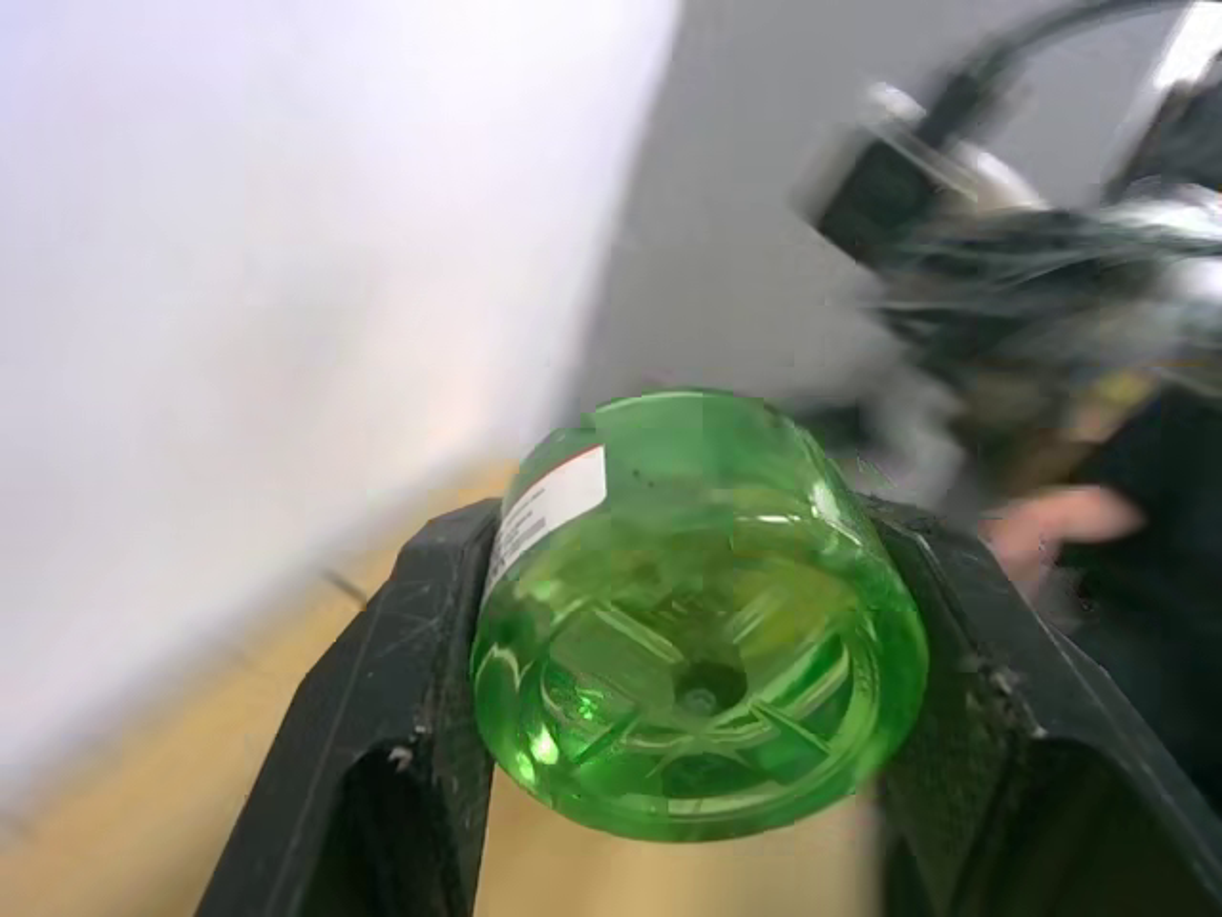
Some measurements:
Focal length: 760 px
Question: Judging by the image, how wide do you think the green bottle located at x=697, y=658 is? (in millimeters) Format: JSON
Answer: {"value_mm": 42}

